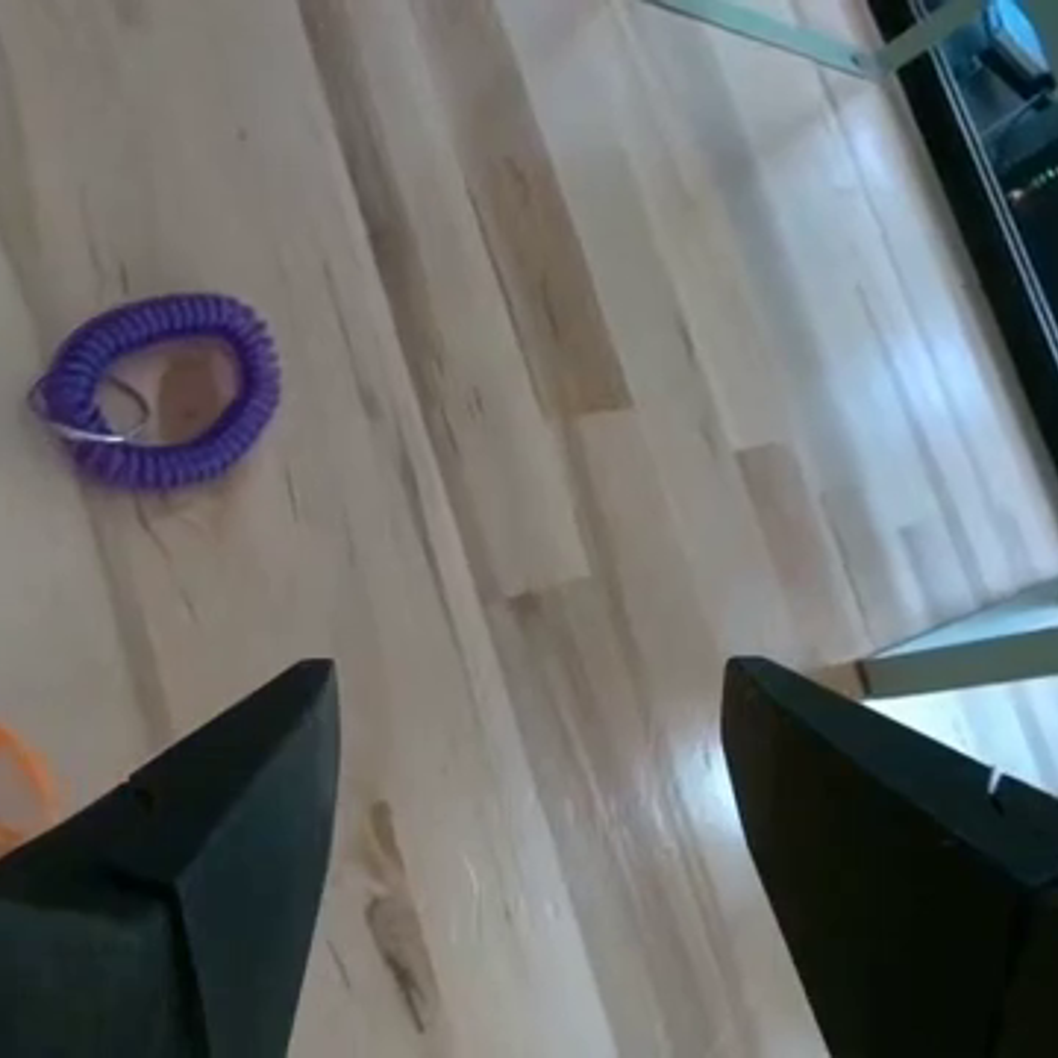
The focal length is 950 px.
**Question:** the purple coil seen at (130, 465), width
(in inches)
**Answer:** Approximately 2.2 inches.

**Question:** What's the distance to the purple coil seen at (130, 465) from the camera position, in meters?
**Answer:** 0.200 meters, roughly.

